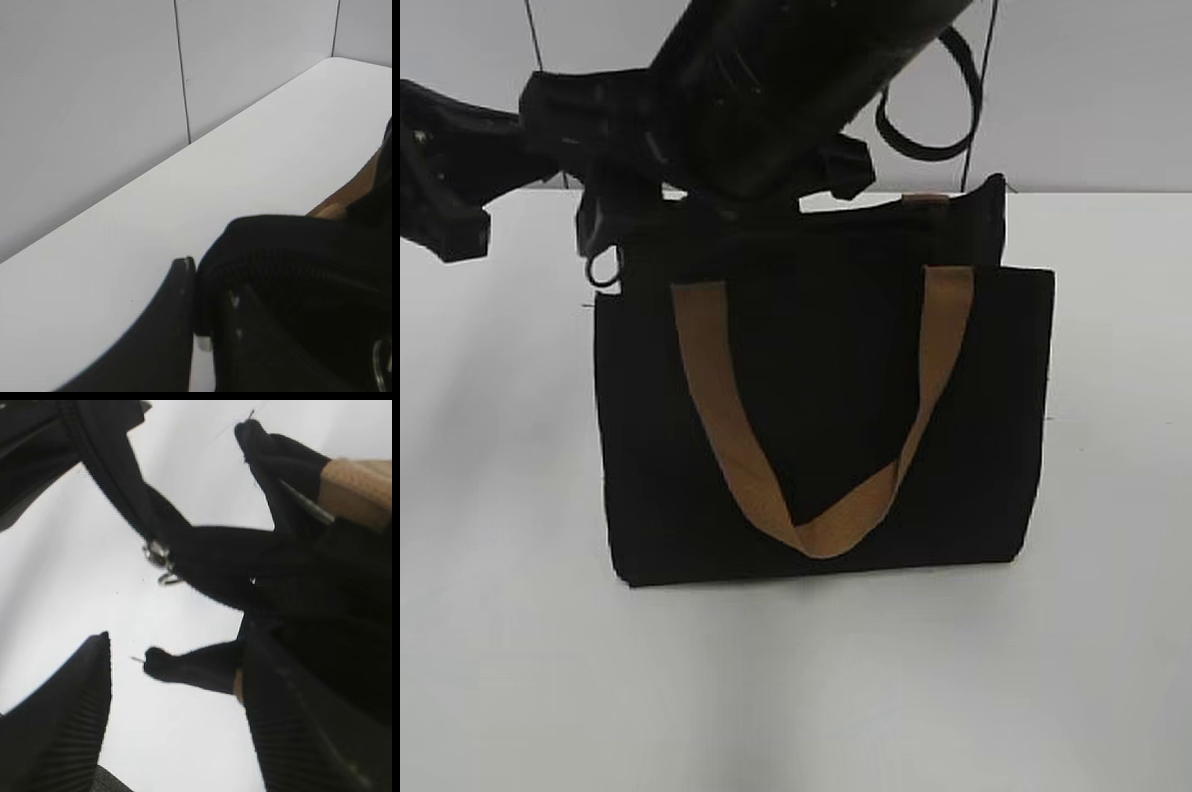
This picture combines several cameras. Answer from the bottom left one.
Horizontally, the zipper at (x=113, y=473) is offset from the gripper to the left.
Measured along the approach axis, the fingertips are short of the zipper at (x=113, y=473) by 20 millimeters.
